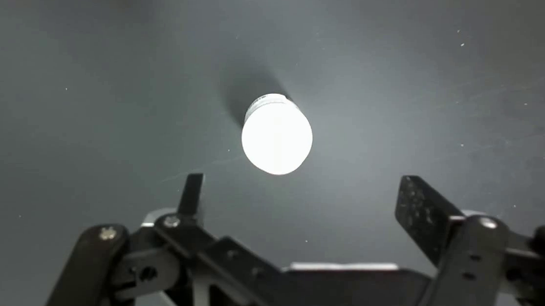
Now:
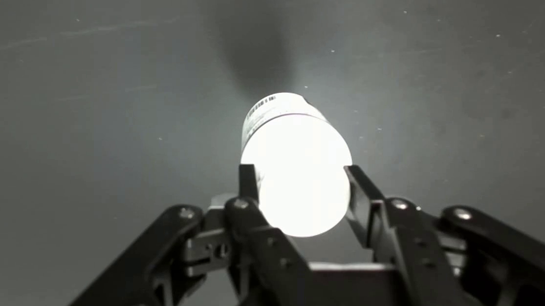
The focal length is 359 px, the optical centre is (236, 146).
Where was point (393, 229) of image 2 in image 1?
on the gripper
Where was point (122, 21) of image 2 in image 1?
hidden
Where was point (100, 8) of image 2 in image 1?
hidden
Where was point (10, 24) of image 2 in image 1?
[172, 159]
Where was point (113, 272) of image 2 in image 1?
on the gripper
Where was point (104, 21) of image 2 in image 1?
hidden
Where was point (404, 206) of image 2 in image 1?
on the gripper
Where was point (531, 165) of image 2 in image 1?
out of view
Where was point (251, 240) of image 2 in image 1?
on the gripper
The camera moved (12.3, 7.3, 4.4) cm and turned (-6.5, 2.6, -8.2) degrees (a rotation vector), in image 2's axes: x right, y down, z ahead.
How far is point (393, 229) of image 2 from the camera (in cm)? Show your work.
Same point in image 1: it moves with the camera, so can't triangulate
Depth by eye ≈ 10.6 cm
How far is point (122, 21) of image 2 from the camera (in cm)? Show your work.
Same point in image 1: hidden, so can't triangulate
Depth by eye ≈ 32.2 cm
